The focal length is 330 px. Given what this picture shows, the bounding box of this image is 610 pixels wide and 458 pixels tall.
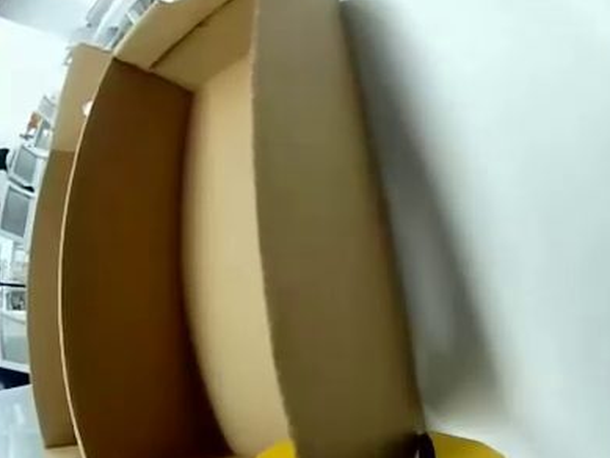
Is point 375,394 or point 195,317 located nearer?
point 375,394

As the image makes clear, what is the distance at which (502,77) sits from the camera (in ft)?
0.408

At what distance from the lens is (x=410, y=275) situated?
0.429ft

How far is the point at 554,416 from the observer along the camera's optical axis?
8.3cm

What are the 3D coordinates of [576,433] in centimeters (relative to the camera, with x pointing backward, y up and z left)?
(-7.6, -7.5, -10.1)

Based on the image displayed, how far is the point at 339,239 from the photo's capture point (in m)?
0.095

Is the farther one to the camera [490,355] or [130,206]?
[130,206]

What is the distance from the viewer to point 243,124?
220 millimetres

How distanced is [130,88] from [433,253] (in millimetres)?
250

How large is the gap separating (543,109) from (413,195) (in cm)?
7.3

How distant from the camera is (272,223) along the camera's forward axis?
0.240 ft

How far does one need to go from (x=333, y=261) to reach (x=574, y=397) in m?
0.105

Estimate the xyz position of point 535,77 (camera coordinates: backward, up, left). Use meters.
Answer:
(-0.115, 0.077, -0.099)

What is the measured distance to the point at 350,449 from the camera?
0.224ft

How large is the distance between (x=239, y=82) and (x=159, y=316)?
0.574 feet

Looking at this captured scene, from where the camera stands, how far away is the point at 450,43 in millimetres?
143

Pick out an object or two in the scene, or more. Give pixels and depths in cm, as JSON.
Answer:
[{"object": "open cardboard shoe box", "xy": [163, 270], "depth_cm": 21.4}, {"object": "white table", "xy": [601, 256], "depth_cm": 8.7}]

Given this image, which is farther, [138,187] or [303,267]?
[138,187]
